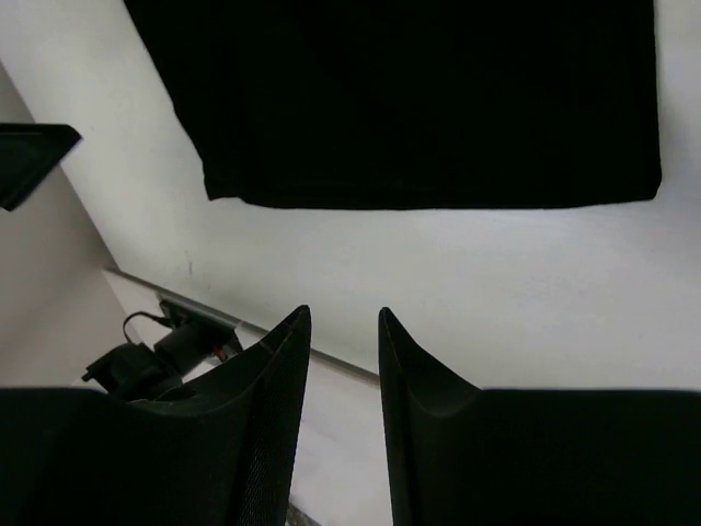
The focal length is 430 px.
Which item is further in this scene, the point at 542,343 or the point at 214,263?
the point at 214,263

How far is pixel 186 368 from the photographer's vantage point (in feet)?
1.915

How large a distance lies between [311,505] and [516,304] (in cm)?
70.3

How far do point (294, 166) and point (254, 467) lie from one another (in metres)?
0.265

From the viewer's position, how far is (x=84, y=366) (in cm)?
78.3

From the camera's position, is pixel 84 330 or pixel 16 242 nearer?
pixel 16 242

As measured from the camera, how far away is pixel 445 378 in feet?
0.280

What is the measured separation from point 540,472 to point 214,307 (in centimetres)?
58.3

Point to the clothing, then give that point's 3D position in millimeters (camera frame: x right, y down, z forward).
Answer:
[427,99], at (35, -82, 220)

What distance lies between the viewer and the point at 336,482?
64.2 cm

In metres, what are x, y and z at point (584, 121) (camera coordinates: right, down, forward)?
(0.097, -0.060, 0.185)

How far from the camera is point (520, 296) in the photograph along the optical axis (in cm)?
26.7

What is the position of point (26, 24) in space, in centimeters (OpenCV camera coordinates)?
(-36.7, -25.9, 47.0)

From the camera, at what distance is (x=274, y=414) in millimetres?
85

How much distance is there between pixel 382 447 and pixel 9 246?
0.645m

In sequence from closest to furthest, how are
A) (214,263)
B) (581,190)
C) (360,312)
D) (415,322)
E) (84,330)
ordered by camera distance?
(581,190)
(415,322)
(360,312)
(214,263)
(84,330)

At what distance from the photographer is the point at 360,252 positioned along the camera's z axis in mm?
335

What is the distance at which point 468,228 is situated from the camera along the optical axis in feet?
0.865
